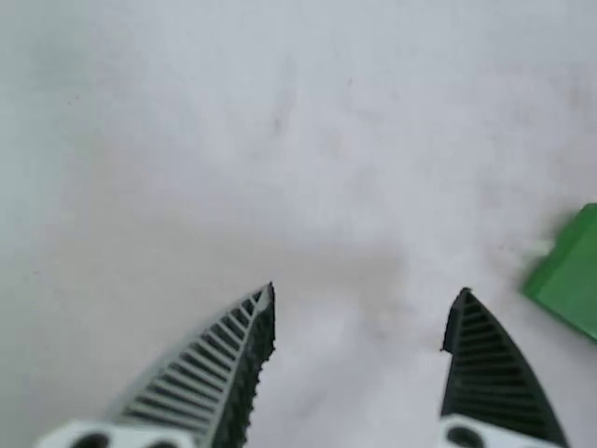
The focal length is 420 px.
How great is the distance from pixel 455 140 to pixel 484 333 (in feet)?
0.208

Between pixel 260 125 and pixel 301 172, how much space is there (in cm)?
2.1

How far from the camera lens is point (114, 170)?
0.152 metres

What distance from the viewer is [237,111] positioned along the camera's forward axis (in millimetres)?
145

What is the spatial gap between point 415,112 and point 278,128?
46 millimetres

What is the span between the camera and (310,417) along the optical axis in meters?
0.144

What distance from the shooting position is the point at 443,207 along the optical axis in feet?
0.450

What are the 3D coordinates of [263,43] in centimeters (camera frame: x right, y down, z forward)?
(-1.2, -6.2, 14.4)

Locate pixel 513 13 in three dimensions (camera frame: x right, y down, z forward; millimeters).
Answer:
(68, -67, 133)

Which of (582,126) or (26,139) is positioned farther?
(26,139)

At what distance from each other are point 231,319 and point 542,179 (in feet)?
0.343

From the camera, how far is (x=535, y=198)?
13.4cm

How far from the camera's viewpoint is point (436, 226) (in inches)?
5.42

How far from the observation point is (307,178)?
14.3 cm

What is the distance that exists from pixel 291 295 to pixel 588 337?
94 millimetres

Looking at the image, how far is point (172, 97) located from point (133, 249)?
0.056 meters

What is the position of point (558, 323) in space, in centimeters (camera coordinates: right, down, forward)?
(8.2, 3.1, 13.4)

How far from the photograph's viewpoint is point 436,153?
13.7 centimetres

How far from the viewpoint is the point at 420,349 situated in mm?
139

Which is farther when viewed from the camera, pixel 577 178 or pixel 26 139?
pixel 26 139
